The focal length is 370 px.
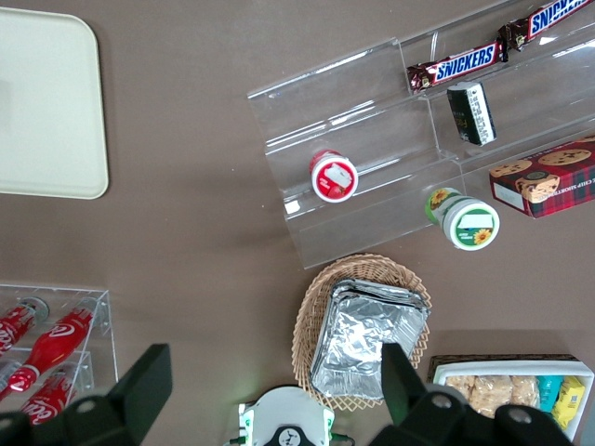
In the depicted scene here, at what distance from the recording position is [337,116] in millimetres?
557

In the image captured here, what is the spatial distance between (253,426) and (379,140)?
551 millimetres

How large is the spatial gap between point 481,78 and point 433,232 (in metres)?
0.25

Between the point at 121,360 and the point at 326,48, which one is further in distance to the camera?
the point at 121,360

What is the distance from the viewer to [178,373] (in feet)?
2.27

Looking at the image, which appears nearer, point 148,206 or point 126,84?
point 126,84

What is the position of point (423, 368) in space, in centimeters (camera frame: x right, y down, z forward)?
(22.9, 28.3, 70.7)

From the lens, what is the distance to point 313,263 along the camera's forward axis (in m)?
0.52

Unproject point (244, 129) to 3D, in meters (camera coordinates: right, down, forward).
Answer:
(-0.090, -0.139, 0.564)

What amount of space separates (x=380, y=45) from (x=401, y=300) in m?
0.38

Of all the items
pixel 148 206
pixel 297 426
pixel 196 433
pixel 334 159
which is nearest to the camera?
pixel 334 159

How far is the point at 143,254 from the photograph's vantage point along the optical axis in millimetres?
621

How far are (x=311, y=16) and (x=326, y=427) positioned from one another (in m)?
0.69

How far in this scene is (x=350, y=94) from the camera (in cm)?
55.0

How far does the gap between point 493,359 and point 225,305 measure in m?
0.51

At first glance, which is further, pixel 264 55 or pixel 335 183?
pixel 264 55

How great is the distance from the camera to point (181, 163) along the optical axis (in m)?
0.58

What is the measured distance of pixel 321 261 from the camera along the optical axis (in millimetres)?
523

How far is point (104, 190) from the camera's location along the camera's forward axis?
22.83 inches

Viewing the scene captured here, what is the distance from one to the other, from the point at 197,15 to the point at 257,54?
9.4 centimetres

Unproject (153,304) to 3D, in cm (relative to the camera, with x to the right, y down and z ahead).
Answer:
(-26.2, 14.8, 64.9)

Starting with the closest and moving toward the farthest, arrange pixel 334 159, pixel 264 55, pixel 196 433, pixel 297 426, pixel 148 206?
pixel 334 159 < pixel 264 55 < pixel 148 206 < pixel 297 426 < pixel 196 433

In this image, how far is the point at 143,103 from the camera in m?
0.54
